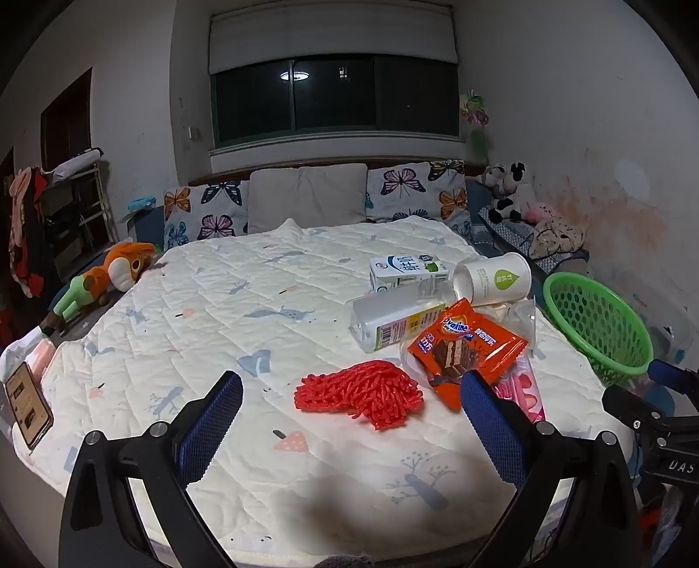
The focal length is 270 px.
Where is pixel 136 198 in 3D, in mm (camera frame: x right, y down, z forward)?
(-1405, -658, 1283)

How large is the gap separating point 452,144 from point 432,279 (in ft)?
6.731

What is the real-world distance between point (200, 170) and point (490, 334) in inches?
81.64

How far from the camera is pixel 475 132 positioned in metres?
1.396

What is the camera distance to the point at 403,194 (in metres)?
1.207

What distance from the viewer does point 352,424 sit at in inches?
8.56

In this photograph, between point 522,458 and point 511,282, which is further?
point 511,282

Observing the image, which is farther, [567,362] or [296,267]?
[296,267]

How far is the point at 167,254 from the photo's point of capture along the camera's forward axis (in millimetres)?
619

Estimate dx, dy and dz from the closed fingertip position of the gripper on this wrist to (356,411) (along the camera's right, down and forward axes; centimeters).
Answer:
(0.7, 5.6, 6.8)

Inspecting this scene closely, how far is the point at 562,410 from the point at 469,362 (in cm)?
13.1

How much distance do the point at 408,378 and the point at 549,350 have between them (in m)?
0.207

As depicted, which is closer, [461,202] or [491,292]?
[491,292]

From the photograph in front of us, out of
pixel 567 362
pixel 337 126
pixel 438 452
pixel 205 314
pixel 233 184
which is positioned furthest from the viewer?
pixel 337 126

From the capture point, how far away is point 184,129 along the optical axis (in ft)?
4.203

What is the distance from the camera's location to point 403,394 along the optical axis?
0.681 ft

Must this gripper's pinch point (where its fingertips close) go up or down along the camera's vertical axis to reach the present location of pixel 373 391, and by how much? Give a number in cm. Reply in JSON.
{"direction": "down", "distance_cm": 3.8}

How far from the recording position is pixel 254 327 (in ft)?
1.127

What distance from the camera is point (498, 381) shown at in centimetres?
21.1

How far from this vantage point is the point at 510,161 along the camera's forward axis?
129.4 centimetres

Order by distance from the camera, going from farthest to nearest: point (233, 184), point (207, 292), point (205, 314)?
point (233, 184), point (207, 292), point (205, 314)

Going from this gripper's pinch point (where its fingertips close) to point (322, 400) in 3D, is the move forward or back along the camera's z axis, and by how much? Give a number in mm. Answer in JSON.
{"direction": "forward", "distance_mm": 86}

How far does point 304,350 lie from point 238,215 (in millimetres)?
1135

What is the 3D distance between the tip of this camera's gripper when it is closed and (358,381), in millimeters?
81

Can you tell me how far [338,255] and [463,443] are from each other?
0.409 meters

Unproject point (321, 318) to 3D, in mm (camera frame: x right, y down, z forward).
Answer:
(-36, 28, 353)

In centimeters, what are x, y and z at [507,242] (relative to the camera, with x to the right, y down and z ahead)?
(80.4, -27.8, 117.3)
